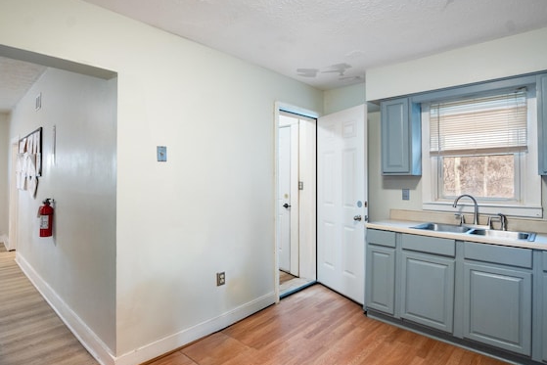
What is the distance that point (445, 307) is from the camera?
259cm

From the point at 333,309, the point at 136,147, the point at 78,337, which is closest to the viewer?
the point at 136,147

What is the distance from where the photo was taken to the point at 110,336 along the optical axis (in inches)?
86.1

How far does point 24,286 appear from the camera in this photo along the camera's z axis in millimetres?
3803

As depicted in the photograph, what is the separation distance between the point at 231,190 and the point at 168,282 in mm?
937

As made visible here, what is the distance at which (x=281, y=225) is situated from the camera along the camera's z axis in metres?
4.47

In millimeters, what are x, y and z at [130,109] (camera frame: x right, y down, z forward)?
(-1002, -516, 2164)

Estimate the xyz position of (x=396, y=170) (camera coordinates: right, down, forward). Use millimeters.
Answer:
(1227, -120, 3159)

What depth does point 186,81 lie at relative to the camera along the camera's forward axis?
250 cm

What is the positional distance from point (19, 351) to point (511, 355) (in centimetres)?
368

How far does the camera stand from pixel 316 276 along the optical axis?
398 cm

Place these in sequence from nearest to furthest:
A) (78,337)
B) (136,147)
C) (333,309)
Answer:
(136,147) → (78,337) → (333,309)

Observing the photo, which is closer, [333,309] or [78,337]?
[78,337]

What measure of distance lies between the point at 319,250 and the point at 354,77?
2075 millimetres

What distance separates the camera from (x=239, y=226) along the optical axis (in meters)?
2.97

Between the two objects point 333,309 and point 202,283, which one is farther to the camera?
point 333,309

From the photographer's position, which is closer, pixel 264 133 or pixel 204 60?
pixel 204 60

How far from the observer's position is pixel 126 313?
7.10 ft

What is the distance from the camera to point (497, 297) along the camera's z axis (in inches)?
93.2

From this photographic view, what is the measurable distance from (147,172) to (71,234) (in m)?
1.16

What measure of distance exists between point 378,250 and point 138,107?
95.6 inches

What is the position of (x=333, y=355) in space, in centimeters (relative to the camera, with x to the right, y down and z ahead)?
(44, 129, 240)

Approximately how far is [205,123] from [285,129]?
6.12ft
